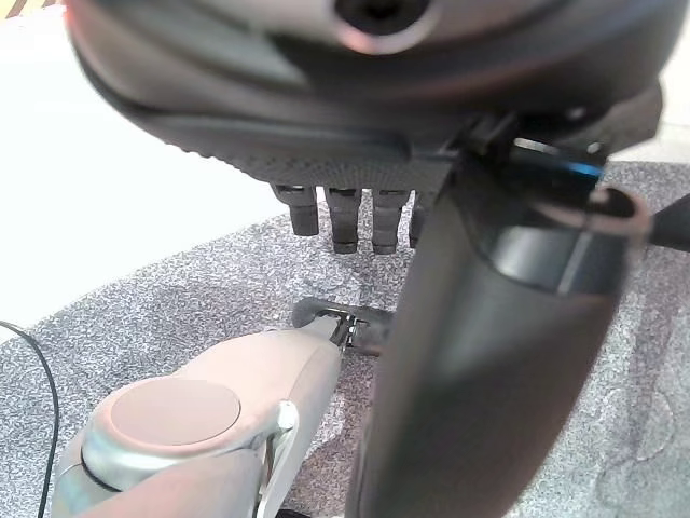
From the lens, the point at (290, 308) is about 50 cm away.
The point at (626, 455) is at a depth of 51 cm.
The point at (340, 411) has a depth from the camera of 50 cm.
Out of the point at (446, 202) and the point at (41, 382), closest to the camera is the point at (446, 202).
